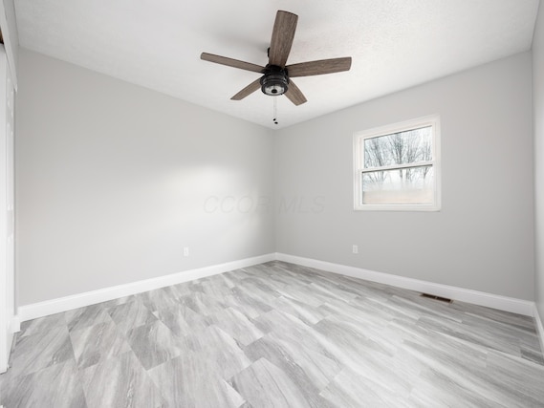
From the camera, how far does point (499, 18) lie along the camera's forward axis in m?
1.95

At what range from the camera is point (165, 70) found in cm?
258

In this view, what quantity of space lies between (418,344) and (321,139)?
316 cm

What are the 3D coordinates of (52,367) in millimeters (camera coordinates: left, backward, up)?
(1529, -1485, -1131)

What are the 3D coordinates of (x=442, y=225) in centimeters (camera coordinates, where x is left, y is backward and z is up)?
(-208, -282, -27)

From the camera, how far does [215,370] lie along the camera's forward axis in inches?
59.3

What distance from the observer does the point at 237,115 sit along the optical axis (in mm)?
3954

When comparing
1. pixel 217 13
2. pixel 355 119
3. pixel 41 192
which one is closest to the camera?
pixel 217 13

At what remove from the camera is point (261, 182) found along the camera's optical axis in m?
4.49

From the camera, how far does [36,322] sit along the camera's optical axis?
2065 mm

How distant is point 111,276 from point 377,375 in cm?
291

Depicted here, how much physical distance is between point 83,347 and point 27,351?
1.30 ft

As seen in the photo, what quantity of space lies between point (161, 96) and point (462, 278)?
448cm

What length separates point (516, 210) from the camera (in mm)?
2401

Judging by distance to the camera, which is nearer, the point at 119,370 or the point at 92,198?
the point at 119,370

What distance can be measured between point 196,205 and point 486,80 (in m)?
3.93

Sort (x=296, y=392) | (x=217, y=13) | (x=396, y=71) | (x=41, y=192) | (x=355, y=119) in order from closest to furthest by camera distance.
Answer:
(x=296, y=392)
(x=217, y=13)
(x=41, y=192)
(x=396, y=71)
(x=355, y=119)

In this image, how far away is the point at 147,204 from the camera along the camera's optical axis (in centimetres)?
299

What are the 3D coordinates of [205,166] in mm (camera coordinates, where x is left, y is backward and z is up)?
(1107, -3596, 613)

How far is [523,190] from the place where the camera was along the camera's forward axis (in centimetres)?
236

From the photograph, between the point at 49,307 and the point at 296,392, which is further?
the point at 49,307

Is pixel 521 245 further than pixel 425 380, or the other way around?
pixel 521 245

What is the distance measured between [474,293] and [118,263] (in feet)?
13.8
